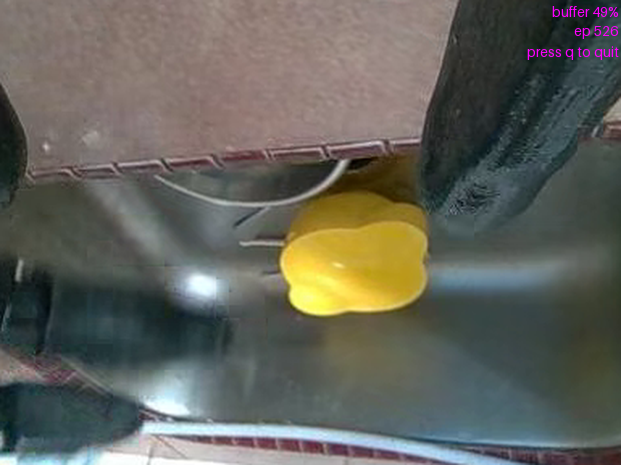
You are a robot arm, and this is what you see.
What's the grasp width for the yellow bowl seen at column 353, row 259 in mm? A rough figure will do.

107

